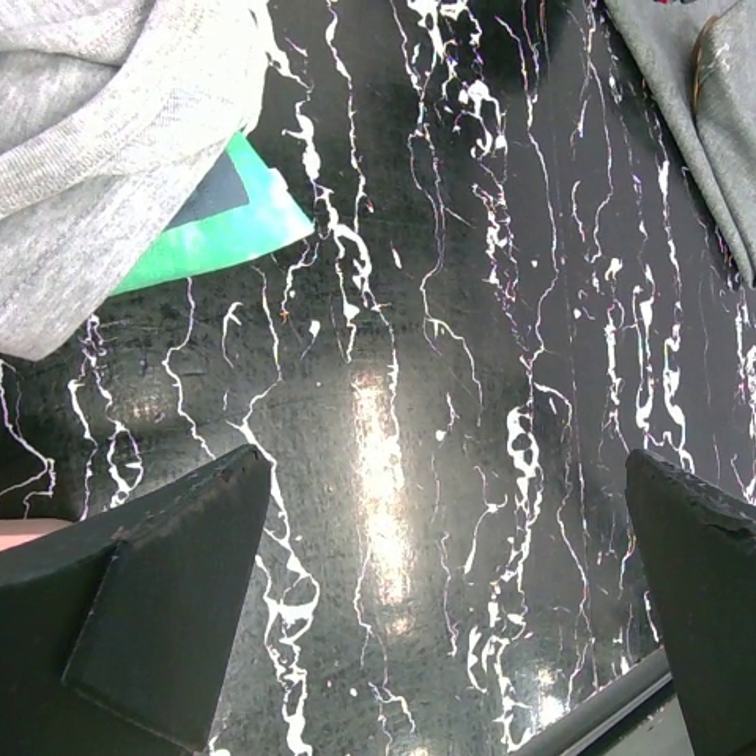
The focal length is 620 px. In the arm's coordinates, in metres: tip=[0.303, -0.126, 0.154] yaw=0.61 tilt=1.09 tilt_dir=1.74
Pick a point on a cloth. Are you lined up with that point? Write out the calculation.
Cloth: pixel (98, 109)
Going straight down, the gripper lands at: (235, 443)
Error right in the picture ≈ -0.067 m
Error up in the picture ≈ 0.100 m
Picture right, in the arm's axes = (cos(yaw), sin(yaw)) = (cos(0.61), sin(0.61)) = (0.820, 0.573)
Picture up, in the arm's axes = (-sin(yaw), cos(yaw)) = (-0.573, 0.820)
Move = error right × picture right + error up × picture up = -0.067 × (0.820, 0.573) + 0.100 × (-0.573, 0.820) = (-0.112, 0.044) m
Goal = tip + move = (0.303, -0.126) + (-0.112, 0.044) = (0.191, -0.082) m
Distance to move = √((-0.112)² + 0.044²) = 0.120 m
Lined up (within 0.02 m)? 0.120 ≥ 0.02, so no
